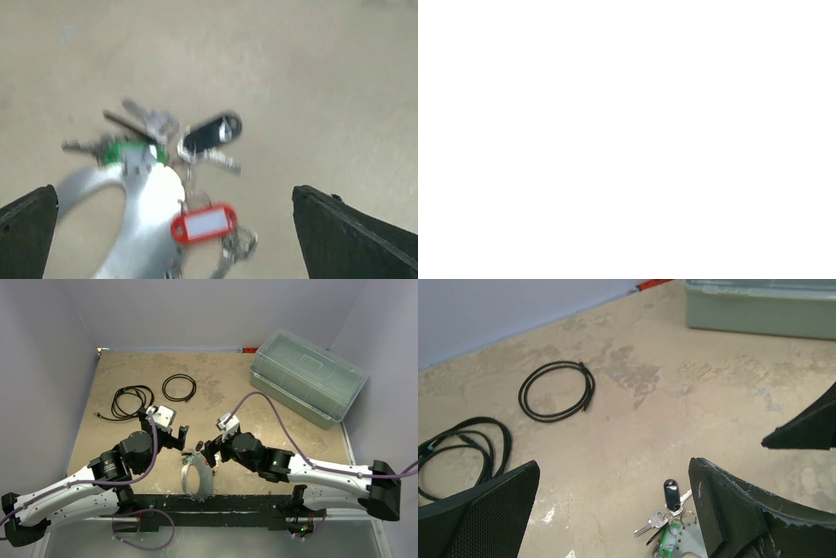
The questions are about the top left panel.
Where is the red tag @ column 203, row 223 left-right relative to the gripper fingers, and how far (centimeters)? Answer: right by 1.9 centimeters
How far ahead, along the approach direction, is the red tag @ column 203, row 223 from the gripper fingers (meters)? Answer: 0.063 meters
